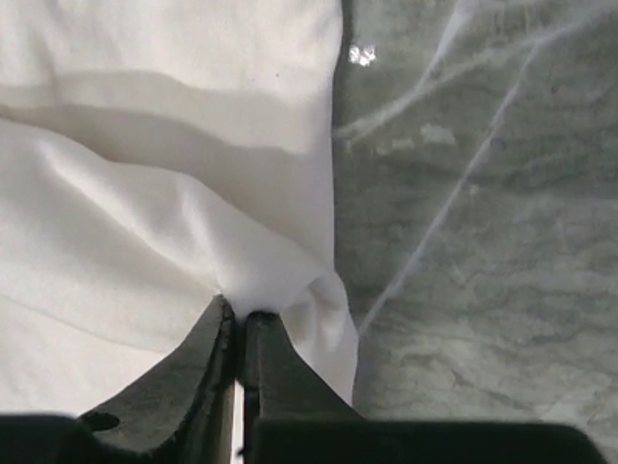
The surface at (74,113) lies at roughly 7.1 in from the camera.
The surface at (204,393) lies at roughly 3.4 in from the camera.
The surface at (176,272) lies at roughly 6.4 in from the camera.
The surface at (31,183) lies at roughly 6.6 in from the camera.
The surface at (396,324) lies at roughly 8.1 in from the camera.
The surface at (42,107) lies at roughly 7.2 in from the camera.
